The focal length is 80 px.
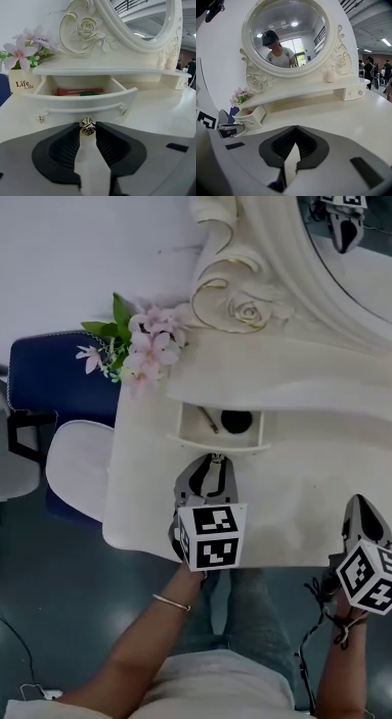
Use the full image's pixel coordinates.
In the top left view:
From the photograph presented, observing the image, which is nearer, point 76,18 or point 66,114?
point 66,114

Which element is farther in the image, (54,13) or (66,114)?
(54,13)

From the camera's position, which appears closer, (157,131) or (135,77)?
(157,131)

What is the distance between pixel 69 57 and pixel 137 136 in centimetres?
25.7

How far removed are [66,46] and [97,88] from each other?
159 mm

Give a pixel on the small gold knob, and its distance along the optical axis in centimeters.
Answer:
[86,126], 10.9 centimeters

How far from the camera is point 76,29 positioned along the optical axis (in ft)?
0.591

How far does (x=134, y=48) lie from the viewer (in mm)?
270

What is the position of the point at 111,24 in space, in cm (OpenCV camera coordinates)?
(5.0, -22.9, 19.6)

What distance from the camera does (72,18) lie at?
161 mm

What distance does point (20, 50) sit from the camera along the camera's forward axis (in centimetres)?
9.9

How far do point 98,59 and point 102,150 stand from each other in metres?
0.258

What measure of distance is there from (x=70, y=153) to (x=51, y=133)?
1.36 inches

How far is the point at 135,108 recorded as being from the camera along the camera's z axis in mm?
212

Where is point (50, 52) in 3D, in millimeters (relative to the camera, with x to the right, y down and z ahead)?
(-130, -122, 178)

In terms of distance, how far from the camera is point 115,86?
0.564 ft

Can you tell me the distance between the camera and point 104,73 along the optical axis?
0.506 feet

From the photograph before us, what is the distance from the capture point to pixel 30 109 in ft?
0.311

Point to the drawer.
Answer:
[80, 104]
